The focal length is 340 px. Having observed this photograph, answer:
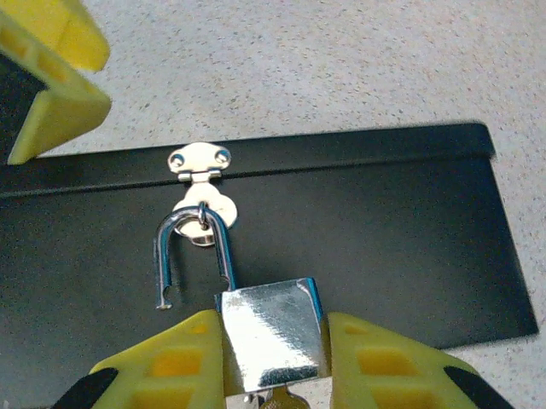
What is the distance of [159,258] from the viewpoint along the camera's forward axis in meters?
0.111

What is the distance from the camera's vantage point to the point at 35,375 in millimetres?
114

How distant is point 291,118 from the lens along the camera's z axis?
1.092 feet

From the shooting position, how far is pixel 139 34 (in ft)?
1.158

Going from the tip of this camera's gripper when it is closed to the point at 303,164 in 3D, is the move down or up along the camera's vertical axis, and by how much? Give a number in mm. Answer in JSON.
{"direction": "up", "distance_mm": 51}

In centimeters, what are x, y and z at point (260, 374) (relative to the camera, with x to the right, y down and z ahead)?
(-0.3, 3.9, 7.8)

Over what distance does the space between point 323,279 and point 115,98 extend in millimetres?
304

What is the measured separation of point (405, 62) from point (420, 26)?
0.055m

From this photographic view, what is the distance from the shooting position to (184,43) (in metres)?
0.352

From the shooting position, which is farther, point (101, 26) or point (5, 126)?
point (101, 26)

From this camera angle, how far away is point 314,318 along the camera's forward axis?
0.084 m

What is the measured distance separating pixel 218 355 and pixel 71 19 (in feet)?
0.508

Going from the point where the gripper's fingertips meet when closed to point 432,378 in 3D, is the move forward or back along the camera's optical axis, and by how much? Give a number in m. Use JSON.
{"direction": "back", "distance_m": 0.033}

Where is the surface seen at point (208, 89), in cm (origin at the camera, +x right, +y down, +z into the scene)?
(-6.7, -12.0, 33.7)

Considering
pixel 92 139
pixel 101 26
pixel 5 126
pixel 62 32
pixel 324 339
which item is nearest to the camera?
pixel 324 339

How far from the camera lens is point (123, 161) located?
12.4 cm

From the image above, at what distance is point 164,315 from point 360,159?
3.65 inches

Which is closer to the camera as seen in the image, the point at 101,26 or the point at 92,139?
the point at 92,139

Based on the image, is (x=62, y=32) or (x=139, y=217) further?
(x=62, y=32)

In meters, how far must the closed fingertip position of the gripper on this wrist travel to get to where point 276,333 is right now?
0.011

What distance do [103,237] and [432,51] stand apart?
387 mm

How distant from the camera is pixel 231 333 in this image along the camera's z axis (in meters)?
0.082

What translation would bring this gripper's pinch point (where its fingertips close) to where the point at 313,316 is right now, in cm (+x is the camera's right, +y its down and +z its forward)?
(0.9, -0.7, -0.9)

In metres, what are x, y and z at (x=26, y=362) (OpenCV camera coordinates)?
(-0.086, 0.054, 0.115)

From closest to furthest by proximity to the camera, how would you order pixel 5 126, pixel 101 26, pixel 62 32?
pixel 5 126
pixel 62 32
pixel 101 26

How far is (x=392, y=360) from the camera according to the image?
7.2 centimetres

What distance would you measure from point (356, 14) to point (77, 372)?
41.2 centimetres
